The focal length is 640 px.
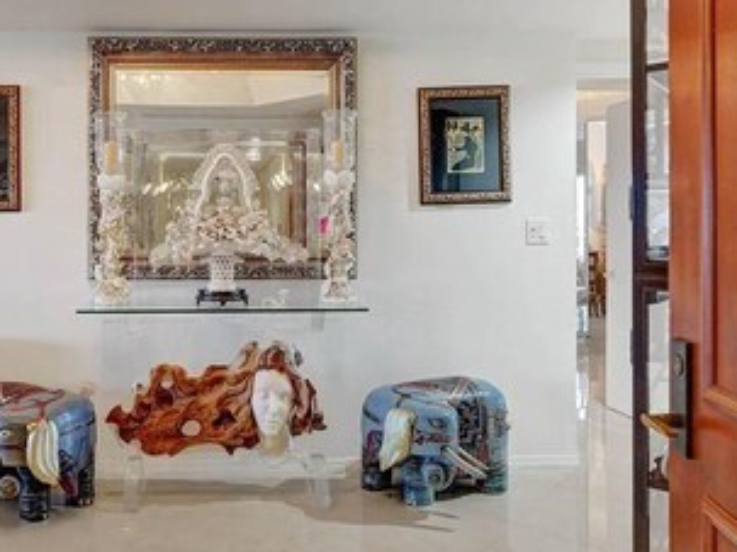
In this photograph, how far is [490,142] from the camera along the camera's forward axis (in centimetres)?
360

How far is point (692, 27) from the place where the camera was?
3.93 ft

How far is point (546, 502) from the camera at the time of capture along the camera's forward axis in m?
3.36

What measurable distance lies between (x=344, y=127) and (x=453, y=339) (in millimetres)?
1281

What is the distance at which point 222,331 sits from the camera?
331 cm

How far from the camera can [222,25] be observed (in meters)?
3.10

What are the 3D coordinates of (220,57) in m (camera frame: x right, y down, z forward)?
(-0.79, -1.15, 3.16)

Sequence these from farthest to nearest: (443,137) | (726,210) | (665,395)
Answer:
(443,137), (665,395), (726,210)

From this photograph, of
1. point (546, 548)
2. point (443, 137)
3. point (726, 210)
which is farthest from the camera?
point (443, 137)

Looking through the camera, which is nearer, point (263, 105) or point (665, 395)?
point (665, 395)

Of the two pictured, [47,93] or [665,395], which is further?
[47,93]

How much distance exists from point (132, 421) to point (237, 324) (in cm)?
74

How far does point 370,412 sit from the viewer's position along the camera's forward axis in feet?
10.4

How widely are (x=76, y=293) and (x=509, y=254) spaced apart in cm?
234

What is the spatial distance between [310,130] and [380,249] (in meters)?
0.74

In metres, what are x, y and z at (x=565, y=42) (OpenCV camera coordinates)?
(1.00, -1.28, 3.67)

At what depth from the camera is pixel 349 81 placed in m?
3.35

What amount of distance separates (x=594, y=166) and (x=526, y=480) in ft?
17.5

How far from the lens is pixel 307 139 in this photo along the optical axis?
331 centimetres

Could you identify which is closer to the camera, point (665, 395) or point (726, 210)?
point (726, 210)

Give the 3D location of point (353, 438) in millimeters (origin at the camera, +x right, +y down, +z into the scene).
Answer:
(-123, 852, 3527)

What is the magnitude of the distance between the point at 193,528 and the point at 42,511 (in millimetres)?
672

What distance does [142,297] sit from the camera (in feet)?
10.3
